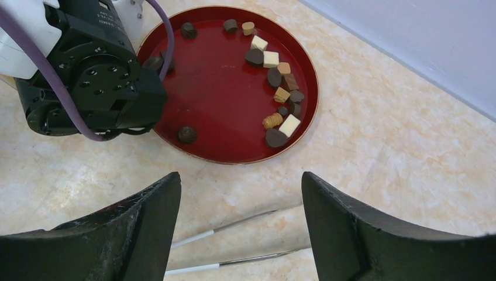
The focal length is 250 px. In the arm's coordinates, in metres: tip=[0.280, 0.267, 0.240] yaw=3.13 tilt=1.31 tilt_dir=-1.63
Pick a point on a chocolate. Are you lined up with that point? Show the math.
Chocolate: at (279, 88)
Where the gripper would land if lowered vertically: (215, 224)
Offset right in the picture ≈ 0.092 m
Offset up in the picture ≈ 0.216 m
Picture right, in the arm's axes = (cos(yaw), sin(yaw)) = (cos(3.13), sin(3.13)) = (-1.000, 0.012)
Picture up, in the arm's axes = (-sin(yaw), cos(yaw)) = (-0.012, -1.000)
Move = offset right × picture right + offset up × picture up = 0.092 × (-1.000, 0.012) + 0.216 × (-0.012, -1.000) = (-0.095, -0.215) m
Goal = tip + move = (0.280, 0.267) + (-0.095, -0.215) = (0.185, 0.052) m
Distance to move = √((-0.095)² + (-0.215)²) = 0.235 m
Lined up (within 0.02 m)? 0.235 ≥ 0.02, so no
